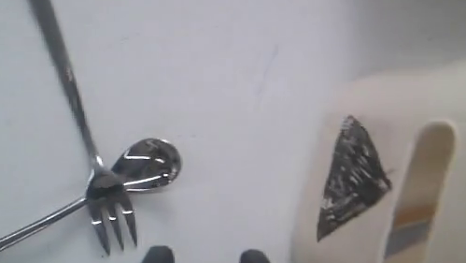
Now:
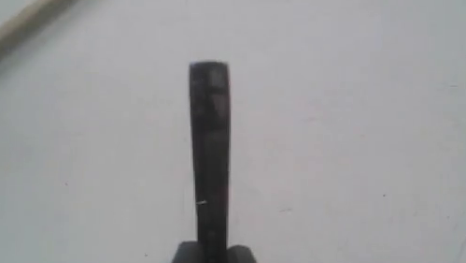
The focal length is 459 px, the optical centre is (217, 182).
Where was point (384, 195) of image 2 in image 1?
[199, 38]
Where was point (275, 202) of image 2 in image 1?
[109, 39]
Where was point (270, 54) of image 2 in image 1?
out of view
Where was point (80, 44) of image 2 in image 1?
out of view
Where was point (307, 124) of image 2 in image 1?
out of view
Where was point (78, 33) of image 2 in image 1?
out of view
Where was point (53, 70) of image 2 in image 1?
out of view
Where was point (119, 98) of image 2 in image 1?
out of view
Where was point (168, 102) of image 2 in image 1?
out of view
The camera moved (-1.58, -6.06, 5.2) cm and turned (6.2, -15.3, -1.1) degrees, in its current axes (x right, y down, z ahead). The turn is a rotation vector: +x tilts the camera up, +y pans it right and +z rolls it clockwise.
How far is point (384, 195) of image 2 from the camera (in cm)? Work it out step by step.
Same point in image 1: (199, 38)
Lens distortion: small
With the camera's turn undone = (199, 38) rotated by (-6.2, 15.3, 1.1) degrees = (325, 89)
Parallax in y = 89 - 195 = -106 px
Pixels from centre = 89 - 182 = -93 px
Depth = (focal length × move down - pixels from centre × move ahead) / parallax = (459 × (-6.06) - (-93) × 5.2) / (-106) = (-2781.54 - (-483.6)) / (-106) = -2297.94 / (-106) = 21.7 cm
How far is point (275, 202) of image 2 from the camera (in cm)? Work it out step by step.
Same point in image 1: (109, 39)
Lens distortion: small
With the camera's turn undone = (109, 39) rotated by (-6.2, 15.3, 1.1) degrees = (237, 94)
Parallax in y = 94 - 202 = -108 px
Pixels from centre = 94 - 182 = -88 px
Depth = (focal length × move down - pixels from centre × move ahead) / parallax = (459 × (-6.06) - (-88) × 5.2) / (-108) = (-2781.54 - (-457.6)) / (-108) = -2323.94 / (-108) = 21.5 cm
